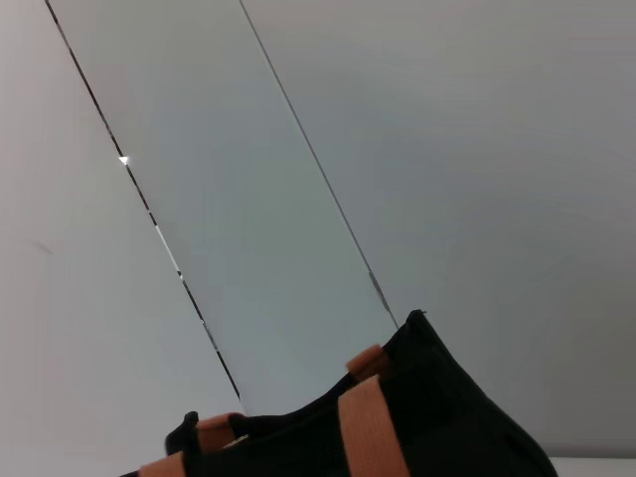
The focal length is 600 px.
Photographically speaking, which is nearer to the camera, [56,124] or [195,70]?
[195,70]

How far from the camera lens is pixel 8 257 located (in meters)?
0.76

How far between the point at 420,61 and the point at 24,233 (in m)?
0.55

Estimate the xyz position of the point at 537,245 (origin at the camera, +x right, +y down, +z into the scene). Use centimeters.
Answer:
(17.3, 0.5, 49.1)

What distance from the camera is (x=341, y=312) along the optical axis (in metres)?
0.66

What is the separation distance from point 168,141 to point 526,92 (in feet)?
1.58

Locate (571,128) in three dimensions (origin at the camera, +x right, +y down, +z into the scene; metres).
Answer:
(0.181, -0.082, 0.444)

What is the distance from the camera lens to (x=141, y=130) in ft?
2.69

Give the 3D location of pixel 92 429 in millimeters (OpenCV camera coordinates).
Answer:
(-290, 238, 761)

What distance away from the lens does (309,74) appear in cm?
59.2

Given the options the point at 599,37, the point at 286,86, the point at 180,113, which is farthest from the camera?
the point at 180,113

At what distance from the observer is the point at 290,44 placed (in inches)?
23.48

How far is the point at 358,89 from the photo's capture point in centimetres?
56.0

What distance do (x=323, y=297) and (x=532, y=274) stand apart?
24.7 cm

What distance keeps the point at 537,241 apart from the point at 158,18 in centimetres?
50.6

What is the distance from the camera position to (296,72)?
602mm

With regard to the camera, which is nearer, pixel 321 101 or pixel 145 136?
pixel 321 101

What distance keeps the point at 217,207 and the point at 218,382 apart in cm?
27.3

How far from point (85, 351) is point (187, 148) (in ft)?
0.96

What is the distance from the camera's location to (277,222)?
686 millimetres

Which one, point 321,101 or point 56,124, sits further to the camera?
point 56,124

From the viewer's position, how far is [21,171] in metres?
0.80

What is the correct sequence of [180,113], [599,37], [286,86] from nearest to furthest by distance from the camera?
[599,37] < [286,86] < [180,113]
